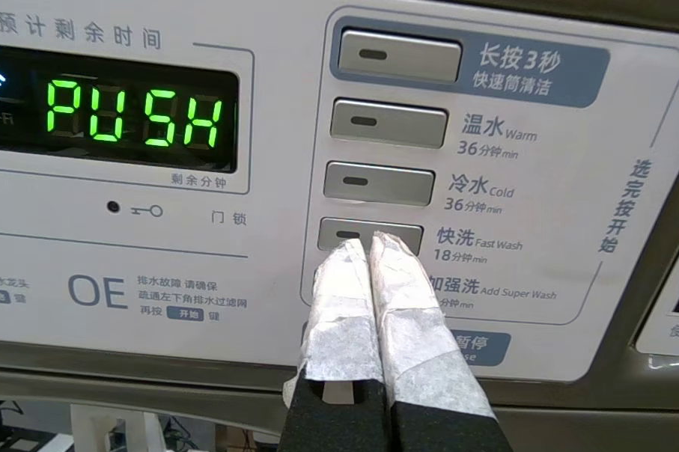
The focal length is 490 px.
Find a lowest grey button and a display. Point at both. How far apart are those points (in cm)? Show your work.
Lowest grey button: pixel (383, 122), depth ≈ 12.7 cm
Display: pixel (37, 102), depth ≈ 12.4 cm
Difference in the image plane ≈ 8.8 cm
Depth difference = 12.7 - 12.4 = 0.3 cm
Straight-line distance = sqrt(difference in the image plane^2 + depth difference^2) = sqrt(8.8^2 + 0.3^2) = 8.8 cm
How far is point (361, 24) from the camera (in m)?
0.116
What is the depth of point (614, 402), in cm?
18.5
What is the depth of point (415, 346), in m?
0.092
